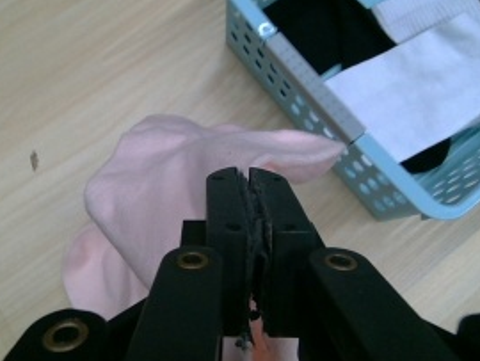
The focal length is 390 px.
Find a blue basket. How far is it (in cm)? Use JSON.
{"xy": [425, 194], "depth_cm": 20.7}
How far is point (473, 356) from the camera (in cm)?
5.6
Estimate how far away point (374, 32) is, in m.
0.309
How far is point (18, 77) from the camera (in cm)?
31.3
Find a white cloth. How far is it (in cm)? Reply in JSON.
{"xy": [452, 79], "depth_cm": 28.9}
